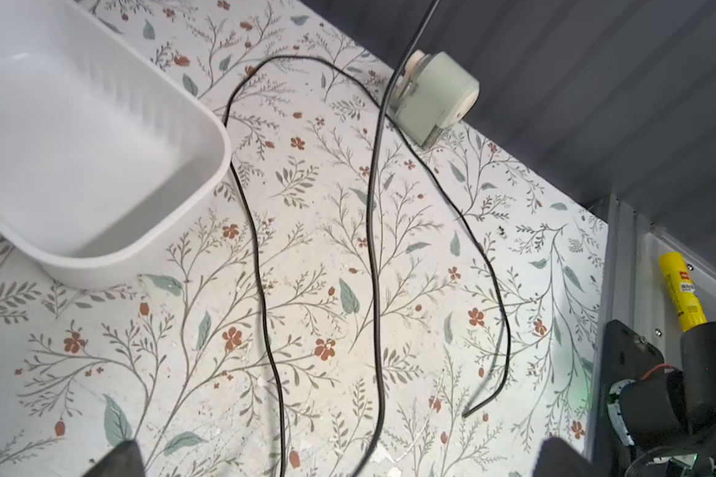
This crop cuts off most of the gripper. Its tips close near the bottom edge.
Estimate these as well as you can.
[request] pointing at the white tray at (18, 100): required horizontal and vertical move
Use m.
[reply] 0.271m left / 0.021m up
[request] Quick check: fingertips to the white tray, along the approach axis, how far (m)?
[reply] 0.303m
